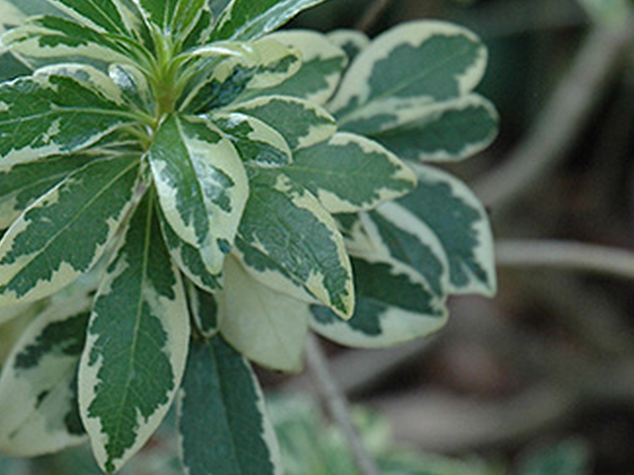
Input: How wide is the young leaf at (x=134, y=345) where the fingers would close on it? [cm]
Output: 1.2 cm
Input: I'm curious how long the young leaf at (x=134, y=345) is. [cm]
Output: 3.5 cm
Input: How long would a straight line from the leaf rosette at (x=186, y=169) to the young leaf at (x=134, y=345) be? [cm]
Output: 2.6 cm
